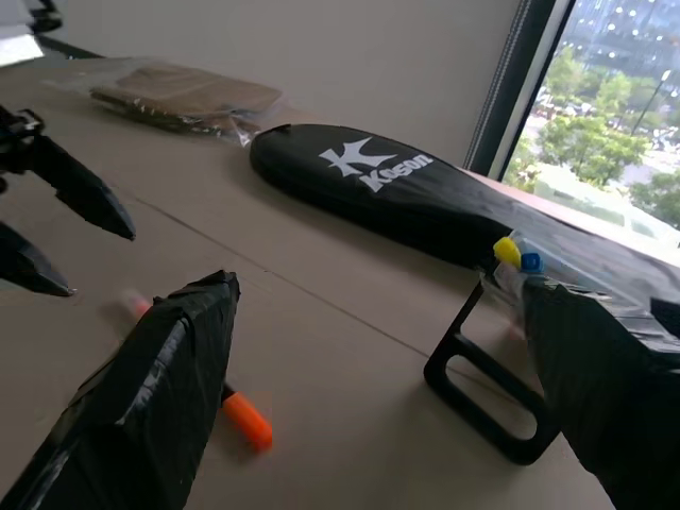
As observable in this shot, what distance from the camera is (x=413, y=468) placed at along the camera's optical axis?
8.15 inches

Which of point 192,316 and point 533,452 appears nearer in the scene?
point 192,316

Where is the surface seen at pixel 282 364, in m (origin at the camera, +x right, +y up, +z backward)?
(-0.032, -0.066, -0.251)

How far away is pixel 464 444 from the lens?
225mm

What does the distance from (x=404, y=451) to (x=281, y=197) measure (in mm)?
298

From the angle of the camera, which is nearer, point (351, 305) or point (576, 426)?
point (576, 426)

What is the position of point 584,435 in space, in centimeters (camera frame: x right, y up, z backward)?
(4.5, -3.2, -7.4)

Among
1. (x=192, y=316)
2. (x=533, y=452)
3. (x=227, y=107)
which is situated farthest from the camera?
(x=227, y=107)

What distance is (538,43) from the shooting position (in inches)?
27.15

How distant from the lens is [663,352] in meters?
0.062

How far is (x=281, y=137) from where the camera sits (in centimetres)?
48.2

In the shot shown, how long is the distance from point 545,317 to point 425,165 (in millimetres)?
412

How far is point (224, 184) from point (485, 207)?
26.6 centimetres

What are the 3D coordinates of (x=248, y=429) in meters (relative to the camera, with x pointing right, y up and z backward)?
(-0.042, -0.085, -0.204)

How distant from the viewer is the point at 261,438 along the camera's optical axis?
0.665ft

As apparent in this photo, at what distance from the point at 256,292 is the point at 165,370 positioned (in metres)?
0.245

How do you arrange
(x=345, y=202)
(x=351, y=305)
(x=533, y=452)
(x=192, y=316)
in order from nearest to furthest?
(x=192, y=316) < (x=533, y=452) < (x=351, y=305) < (x=345, y=202)

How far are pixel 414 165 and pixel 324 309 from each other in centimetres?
23.7

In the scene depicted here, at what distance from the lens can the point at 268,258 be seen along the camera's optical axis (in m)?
0.347

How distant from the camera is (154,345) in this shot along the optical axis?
0.216 ft

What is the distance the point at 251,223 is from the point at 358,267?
0.110 metres

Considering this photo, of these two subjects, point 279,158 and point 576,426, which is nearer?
point 576,426

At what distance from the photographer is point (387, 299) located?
32.5 centimetres
